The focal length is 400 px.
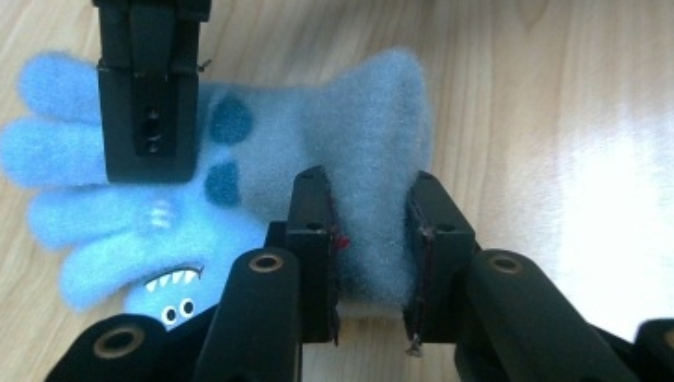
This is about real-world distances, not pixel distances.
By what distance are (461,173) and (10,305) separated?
17.9cm

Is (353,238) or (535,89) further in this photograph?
(535,89)

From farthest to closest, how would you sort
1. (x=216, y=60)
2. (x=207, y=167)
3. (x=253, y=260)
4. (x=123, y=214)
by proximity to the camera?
(x=216, y=60) → (x=123, y=214) → (x=207, y=167) → (x=253, y=260)

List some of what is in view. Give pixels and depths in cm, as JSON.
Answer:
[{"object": "blue glove", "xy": [303, 160], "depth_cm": 9.9}]

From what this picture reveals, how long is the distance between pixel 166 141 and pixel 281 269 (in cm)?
5.3

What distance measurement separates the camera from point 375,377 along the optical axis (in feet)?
0.376

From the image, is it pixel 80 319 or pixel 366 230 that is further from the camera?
pixel 80 319

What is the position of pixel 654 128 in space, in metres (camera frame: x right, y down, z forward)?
(0.094, -0.019, 0.122)

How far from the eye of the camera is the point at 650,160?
0.119 m

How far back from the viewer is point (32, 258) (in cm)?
16.1

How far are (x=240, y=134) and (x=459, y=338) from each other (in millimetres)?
70

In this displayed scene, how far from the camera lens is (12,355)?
0.481 feet

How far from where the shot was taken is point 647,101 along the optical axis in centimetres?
12.5

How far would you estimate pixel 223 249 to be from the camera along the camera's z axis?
104mm

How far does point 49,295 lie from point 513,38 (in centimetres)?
19.9

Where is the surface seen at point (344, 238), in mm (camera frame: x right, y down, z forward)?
(1, 10, 85)

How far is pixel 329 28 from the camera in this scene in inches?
6.59

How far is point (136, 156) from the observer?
0.102 meters
